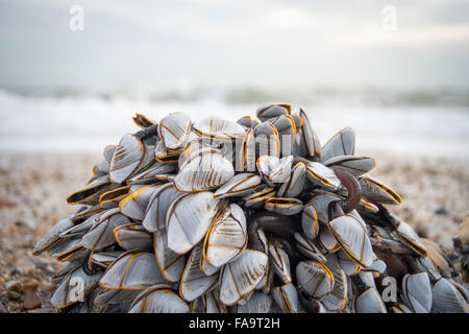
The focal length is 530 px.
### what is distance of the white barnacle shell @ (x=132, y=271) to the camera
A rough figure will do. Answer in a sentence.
The z-distance from the camera to the white barnacle shell @ (x=132, y=271) is 32 centimeters.

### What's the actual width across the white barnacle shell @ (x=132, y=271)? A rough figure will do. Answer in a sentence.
The physical width of the white barnacle shell @ (x=132, y=271) comes out to 2 centimeters.

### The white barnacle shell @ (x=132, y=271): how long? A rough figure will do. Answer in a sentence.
The true length of the white barnacle shell @ (x=132, y=271), not its pixel size, is 4 centimeters.

